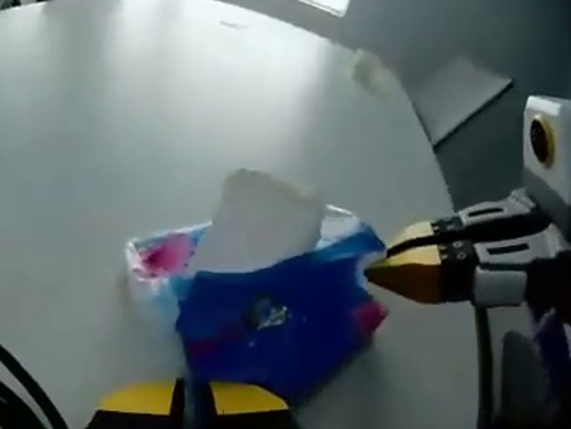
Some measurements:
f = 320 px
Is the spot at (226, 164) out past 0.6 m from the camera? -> nope
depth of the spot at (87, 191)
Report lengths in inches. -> 7.2 in
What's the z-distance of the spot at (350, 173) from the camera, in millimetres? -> 310 mm
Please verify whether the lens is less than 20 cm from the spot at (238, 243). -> yep
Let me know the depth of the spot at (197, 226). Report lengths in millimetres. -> 197 mm
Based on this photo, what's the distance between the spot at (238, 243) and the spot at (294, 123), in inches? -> 9.6 in
